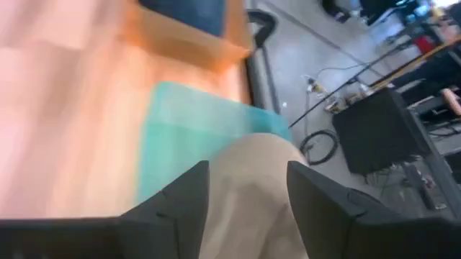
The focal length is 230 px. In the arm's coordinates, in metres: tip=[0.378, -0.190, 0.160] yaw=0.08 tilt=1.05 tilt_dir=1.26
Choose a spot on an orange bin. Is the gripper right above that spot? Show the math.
Orange bin: pixel (176, 40)
Going straight down, the gripper lands at: (144, 228)
Error right in the image: about -0.016 m, after correcting for the viewing angle (in raw pixels, the point is right of the landing spot)
Error up in the image: about 0.231 m
Image right, in the arm's axes = (cos(yaw), sin(yaw)) = (cos(0.08), sin(0.08)) = (0.997, 0.080)
Image up, in the arm's axes = (-sin(yaw), cos(yaw)) = (-0.080, 0.997)
Move = error right * image right + error up * image up = -0.016 * (0.997, 0.080) + 0.231 * (-0.080, 0.997) = (-0.034, 0.229) m
Goal = tip + move = (0.378, -0.190) + (-0.034, 0.229) = (0.344, 0.039) m
Length of the move = sqrt((-0.034)^2 + 0.229^2) = 0.232 m
Lined up (within 0.02 m)? 0.232 >= 0.02, so no
